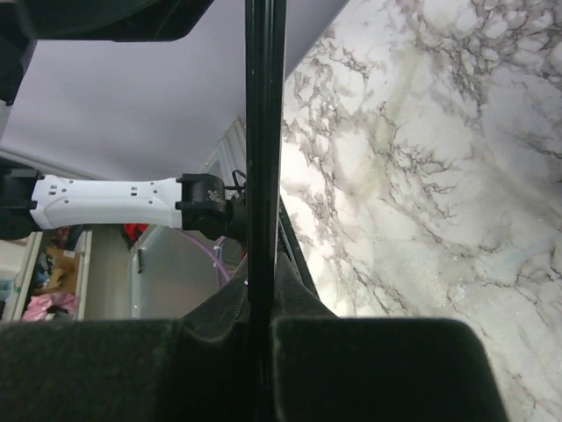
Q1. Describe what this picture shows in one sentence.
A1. A camera view looks past dark gripper parts and a black vertical bar towards a marble-patterned surface, with a white and black robot arm segment and some cluttered items on the left.

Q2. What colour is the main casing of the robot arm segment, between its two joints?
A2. White

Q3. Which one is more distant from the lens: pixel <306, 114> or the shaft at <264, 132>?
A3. pixel <306, 114>

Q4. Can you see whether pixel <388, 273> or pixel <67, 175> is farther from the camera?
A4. pixel <67, 175>

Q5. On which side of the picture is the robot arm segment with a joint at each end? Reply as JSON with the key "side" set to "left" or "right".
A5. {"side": "left"}

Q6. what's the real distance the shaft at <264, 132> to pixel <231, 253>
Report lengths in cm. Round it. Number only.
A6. 60

